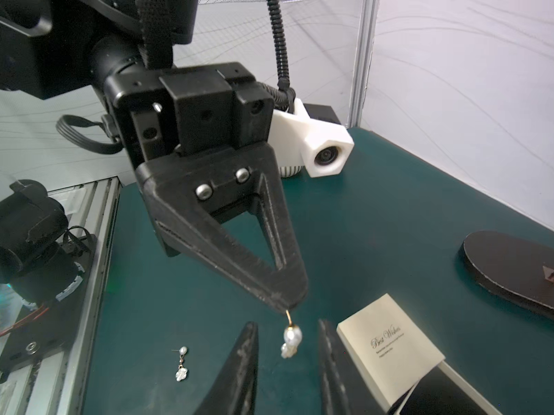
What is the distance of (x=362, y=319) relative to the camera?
11.04 inches

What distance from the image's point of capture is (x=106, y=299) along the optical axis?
346 mm

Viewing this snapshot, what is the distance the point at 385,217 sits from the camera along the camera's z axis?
47.0 centimetres

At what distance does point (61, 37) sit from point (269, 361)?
1.059ft

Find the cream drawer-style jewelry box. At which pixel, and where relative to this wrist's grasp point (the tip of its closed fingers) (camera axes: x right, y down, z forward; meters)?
(389, 349), offset (0.121, 0.095, 0.159)

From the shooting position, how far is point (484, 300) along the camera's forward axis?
333 millimetres

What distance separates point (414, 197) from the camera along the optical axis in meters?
0.523

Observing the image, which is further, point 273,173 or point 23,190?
point 23,190

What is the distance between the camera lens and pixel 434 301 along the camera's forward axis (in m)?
0.334

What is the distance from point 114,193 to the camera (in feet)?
1.807

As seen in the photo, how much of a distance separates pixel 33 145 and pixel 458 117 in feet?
3.035

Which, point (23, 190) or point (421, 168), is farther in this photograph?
point (421, 168)

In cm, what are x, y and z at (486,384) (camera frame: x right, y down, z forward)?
(23.2, 18.3, 25.8)

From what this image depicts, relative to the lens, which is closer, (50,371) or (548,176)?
(50,371)

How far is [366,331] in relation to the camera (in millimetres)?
270

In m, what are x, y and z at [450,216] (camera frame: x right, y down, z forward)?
(0.356, 0.016, 0.473)

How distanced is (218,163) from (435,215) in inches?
19.89

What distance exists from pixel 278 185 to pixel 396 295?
30.6 cm
